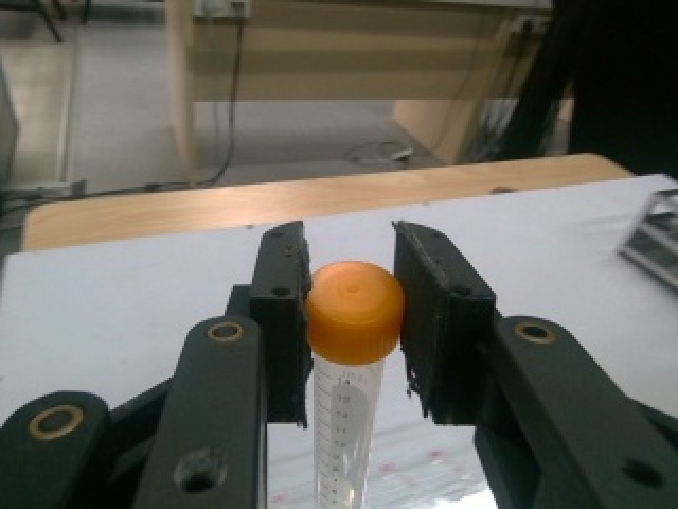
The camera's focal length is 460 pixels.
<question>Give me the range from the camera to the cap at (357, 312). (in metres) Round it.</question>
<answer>0.09 metres</answer>
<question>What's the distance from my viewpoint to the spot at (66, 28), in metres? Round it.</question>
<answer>2.93 metres</answer>
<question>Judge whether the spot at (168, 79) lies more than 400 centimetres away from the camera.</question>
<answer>no</answer>
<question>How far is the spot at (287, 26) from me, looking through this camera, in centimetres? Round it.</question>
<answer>142 centimetres</answer>
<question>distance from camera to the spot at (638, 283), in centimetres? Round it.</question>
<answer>46 centimetres</answer>
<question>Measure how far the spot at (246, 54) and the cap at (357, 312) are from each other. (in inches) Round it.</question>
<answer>60 inches</answer>
